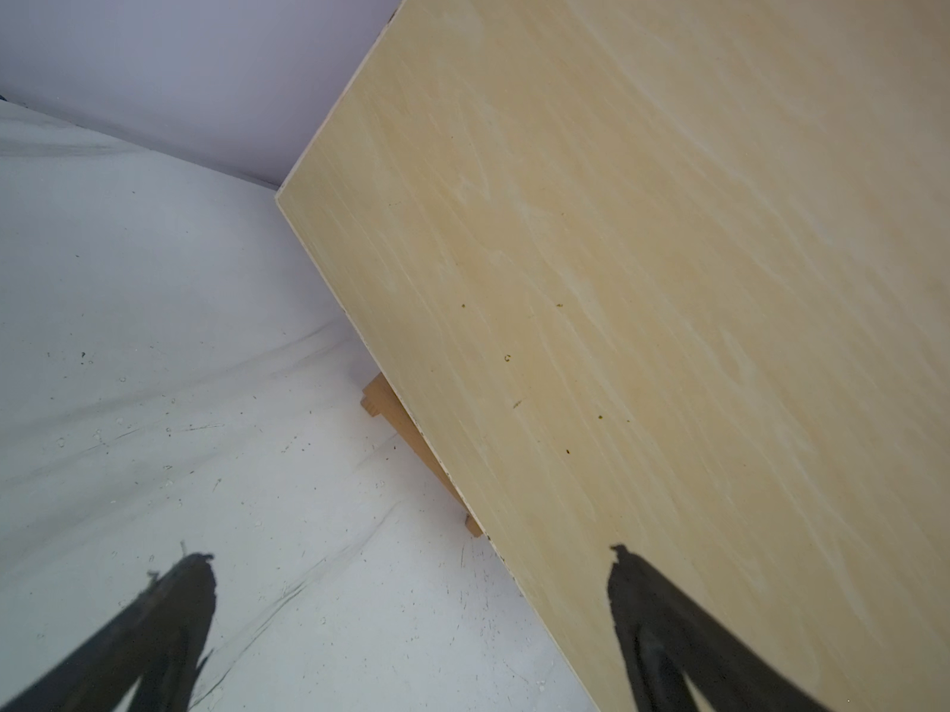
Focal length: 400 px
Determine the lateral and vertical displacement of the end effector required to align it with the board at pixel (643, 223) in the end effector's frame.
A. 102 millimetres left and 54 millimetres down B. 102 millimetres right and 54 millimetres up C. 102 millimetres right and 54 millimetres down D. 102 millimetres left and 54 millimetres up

B. 102 millimetres right and 54 millimetres up

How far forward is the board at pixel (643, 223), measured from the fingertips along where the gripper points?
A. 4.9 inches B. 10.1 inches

A. 4.9 inches

